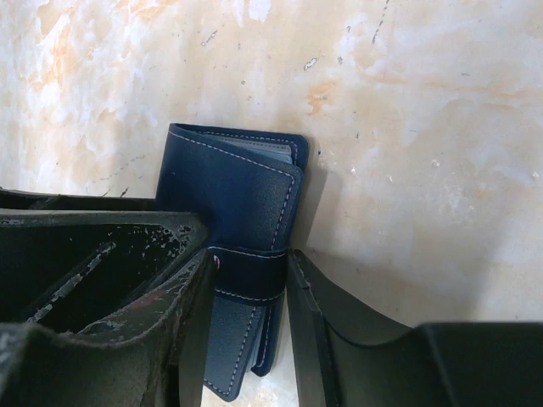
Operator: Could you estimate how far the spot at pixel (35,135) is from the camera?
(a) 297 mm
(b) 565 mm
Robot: (a) 297 mm
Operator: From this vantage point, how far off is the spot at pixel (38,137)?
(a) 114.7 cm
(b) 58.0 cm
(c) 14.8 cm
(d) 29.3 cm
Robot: (d) 29.3 cm
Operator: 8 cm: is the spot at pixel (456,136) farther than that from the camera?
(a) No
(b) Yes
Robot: (b) Yes
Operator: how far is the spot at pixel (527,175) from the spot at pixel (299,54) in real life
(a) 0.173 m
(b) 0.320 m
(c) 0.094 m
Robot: (c) 0.094 m
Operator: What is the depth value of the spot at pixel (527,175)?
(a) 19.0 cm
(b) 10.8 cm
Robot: (b) 10.8 cm
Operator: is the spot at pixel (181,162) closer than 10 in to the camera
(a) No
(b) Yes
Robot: (b) Yes
